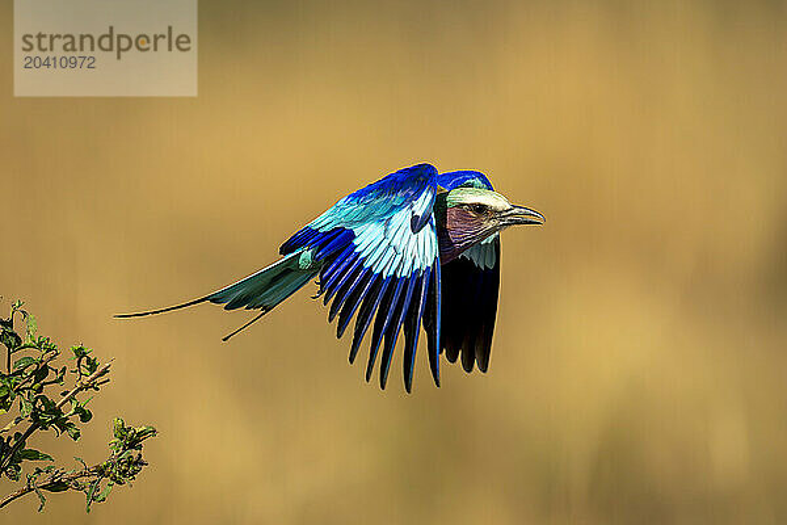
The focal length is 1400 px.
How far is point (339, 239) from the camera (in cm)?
112.5
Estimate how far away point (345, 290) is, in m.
1.090
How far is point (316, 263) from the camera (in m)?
1.140
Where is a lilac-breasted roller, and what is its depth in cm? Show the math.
Position in the image: (398, 267)
Endpoints: (126, 314), (543, 219)
Apparent size = √((543 − 126)² + (314 − 219)²) = 428 px
Real size ≈ 35.0 cm
Depth = focal length × real size ÷ apparent size = 1400 × 35.0 ÷ 428 = 114.5 cm
